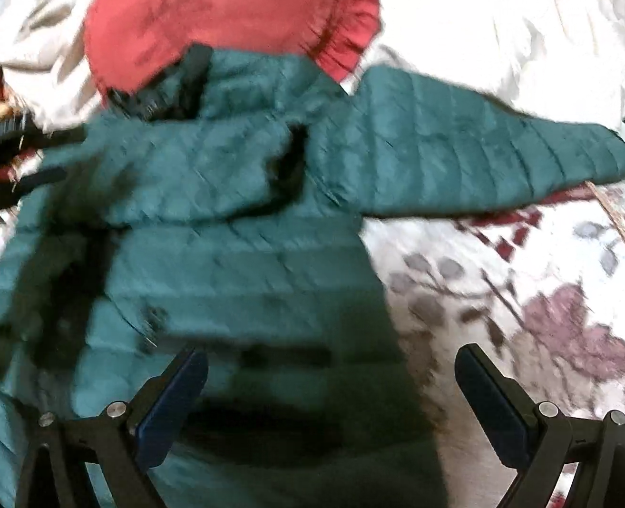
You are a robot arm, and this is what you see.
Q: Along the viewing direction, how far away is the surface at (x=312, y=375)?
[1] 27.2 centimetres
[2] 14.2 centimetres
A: 2
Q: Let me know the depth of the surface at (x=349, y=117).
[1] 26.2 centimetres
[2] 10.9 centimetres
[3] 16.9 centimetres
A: 1
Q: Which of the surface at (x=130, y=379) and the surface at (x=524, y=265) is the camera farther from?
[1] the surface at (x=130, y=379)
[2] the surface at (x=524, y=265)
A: 2
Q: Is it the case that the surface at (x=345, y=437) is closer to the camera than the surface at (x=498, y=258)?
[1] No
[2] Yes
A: 2
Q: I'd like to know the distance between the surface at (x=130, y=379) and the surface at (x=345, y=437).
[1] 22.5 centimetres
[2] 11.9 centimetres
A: 2
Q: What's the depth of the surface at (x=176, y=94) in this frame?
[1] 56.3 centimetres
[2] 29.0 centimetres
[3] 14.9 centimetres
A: 2
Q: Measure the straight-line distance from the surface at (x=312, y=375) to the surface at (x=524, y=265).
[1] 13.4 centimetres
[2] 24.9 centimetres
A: 2
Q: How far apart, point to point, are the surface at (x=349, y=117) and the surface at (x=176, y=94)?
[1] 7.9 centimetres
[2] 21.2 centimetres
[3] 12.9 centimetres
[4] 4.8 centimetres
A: 2
